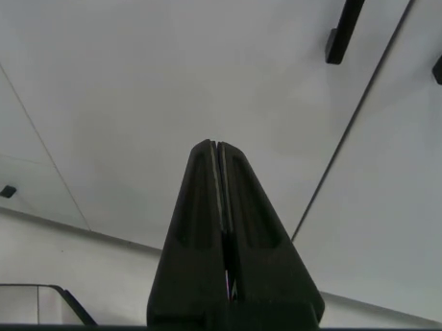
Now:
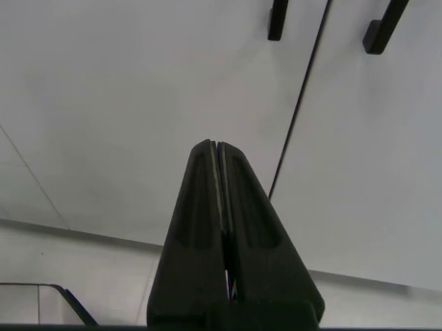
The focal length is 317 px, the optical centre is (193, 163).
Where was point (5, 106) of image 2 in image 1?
[40, 108]
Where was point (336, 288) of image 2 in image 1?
[362, 315]
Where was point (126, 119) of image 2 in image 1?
[162, 129]
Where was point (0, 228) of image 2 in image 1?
[23, 223]
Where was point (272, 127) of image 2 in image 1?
[316, 148]
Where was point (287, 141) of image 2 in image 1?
[331, 164]
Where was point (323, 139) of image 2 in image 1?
[370, 165]
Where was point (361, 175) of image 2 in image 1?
[407, 205]
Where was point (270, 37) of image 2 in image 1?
[329, 61]
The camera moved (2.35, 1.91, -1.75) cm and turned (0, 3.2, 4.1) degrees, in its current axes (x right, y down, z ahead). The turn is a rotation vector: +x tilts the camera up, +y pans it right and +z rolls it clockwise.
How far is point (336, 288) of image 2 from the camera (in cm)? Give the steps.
Match in image 1: (362, 315)
Lens distortion: small
Without the rotation = (362, 315) rotated by (0, -3.2, -4.1) degrees = (350, 299)
Shift in x = 350 - 336 = 14 px
Pixels from centre = 350 - 193 = 157 px
Depth = (focal length * move right - pixels from centre * move ahead) / shift = (317 * 2.35 - 157 * (-1.75)) / 14 = (744.95 - (-274.75)) / 14 = 1019.7 / 14 = 72.8 cm
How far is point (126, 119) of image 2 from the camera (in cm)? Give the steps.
Match in image 1: (162, 129)
Lens distortion: small
Without the rotation = (162, 129) rotated by (0, -3.2, -4.1) degrees = (142, 132)
Shift in x = 142 - 126 = 16 px
Pixels from centre = 142 - 193 = -51 px
Depth = (focal length * move right - pixels from centre * move ahead) / shift = (317 * 2.35 - (-51) * (-1.75)) / 16 = (744.95 - 89.25) / 16 = 655.7 / 16 = 41.0 cm
